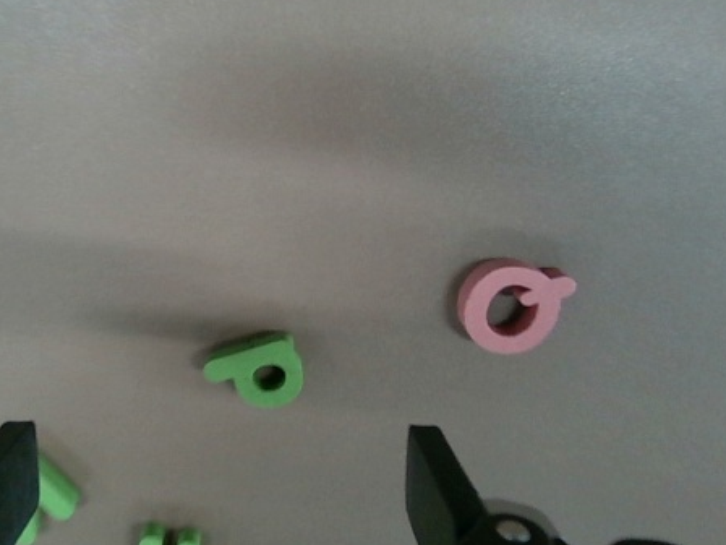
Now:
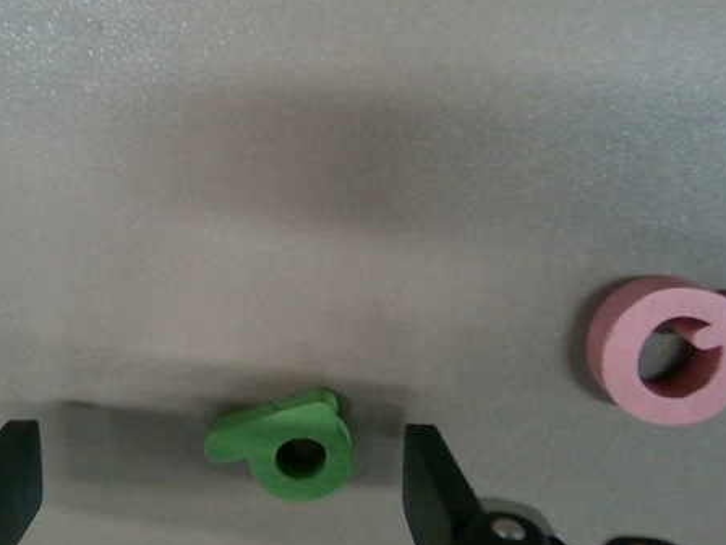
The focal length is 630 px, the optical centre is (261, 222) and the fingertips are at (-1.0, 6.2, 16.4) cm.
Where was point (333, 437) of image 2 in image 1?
[290, 363]
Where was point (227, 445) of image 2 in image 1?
[219, 369]
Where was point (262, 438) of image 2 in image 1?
[243, 364]
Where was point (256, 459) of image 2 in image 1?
[239, 379]
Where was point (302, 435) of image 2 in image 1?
[270, 362]
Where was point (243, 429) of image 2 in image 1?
[231, 358]
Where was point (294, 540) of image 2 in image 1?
[262, 435]
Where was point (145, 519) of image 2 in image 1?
[157, 417]
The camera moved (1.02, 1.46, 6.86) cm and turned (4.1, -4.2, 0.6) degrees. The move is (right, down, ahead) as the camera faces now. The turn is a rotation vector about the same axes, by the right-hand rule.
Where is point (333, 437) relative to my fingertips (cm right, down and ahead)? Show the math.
Match in image 1: (290, 363)
Lens distortion: small
Corrected for the turn = (290, 363) rotated by (-4.1, 4.2, -0.6) degrees = (339, 412)
Disparity in y = 412 - 437 = -25 px
Pixels from centre = 412 - 222 = 190 px
Depth = (focal length * move down - pixels from centre * move ahead) / disparity = (630 * 1.46 - 190 * 6.86) / (-25) = (919.8 - 1303.4) / (-25) = -383.6 / (-25) = 15.3 cm
Right of the camera = (x - centre x) * depth / focal length = (333 - 261) * 15.3 / 630 = 1.7 cm
Down from the camera = (y - centre y) * depth / focal length = (437 - 222) * 15.3 / 630 = 5.2 cm
From the fingertips = (right, down, depth) - fingertips = (1.7, 5.2, 15.3) - (-1.0, 6.2, 16.4) = (2.7, -1.0, -1.1) cm
Would the fingertips close on that exact spot? maybe
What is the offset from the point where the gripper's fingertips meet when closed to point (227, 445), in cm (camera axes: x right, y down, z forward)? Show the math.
Match in image 1: (219, 369)
Lens distortion: small
Corrected for the turn = (219, 369) rotated by (-4.1, 4.2, -0.6) degrees = (267, 417)
Disparity in x = 267 - 227 = 40 px
Pixels from centre = 267 - 261 = 6 px
Depth = (focal length * move right - pixels from centre * move ahead) / disparity = (630 * 1.02 - 6 * 6.86) / 40 = (642.6 - 41.16) / 40 = 601.44 / 40 = 15.0 cm
Right of the camera = (x - centre x) * depth / focal length = (227 - 261) * 15.0 / 630 = -0.8 cm
Down from the camera = (y - centre y) * depth / focal length = (445 - 222) * 15.0 / 630 = 5.3 cm
From the fingertips = (right, down, depth) - fingertips = (-0.8, 5.3, 15.0) - (-1.0, 6.2, 16.4) = (0.2, -0.9, -1.4) cm
Would the fingertips close on that exact spot? yes
